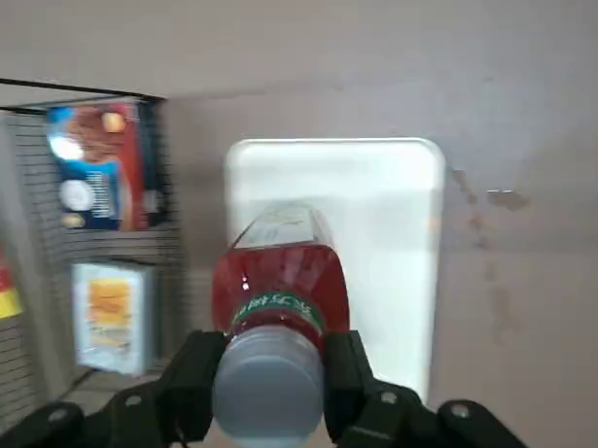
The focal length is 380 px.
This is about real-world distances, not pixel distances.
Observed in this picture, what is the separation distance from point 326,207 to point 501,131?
0.737ft

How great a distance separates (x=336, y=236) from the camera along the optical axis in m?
0.495

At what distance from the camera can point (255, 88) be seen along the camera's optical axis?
1.551 ft

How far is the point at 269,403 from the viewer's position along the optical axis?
115 mm

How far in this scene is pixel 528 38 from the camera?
1.358ft

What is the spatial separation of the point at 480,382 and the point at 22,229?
70.7cm

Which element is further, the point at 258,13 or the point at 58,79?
the point at 58,79

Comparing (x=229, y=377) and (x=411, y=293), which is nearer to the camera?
(x=229, y=377)

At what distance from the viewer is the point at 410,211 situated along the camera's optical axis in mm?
472

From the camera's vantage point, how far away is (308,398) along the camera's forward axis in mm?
113

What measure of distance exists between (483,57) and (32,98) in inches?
23.12

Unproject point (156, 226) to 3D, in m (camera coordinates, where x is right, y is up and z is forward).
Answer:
(-0.203, -0.004, 0.533)

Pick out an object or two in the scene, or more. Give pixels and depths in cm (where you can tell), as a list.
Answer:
- bottle [279, 283]
- tray [394, 217]: 47.7 cm

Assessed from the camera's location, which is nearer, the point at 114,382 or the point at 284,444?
the point at 284,444

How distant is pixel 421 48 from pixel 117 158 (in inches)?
15.11

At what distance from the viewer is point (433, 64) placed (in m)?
0.435

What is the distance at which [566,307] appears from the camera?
1.536ft

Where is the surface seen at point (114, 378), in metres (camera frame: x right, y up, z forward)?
(-0.299, -0.250, 0.599)
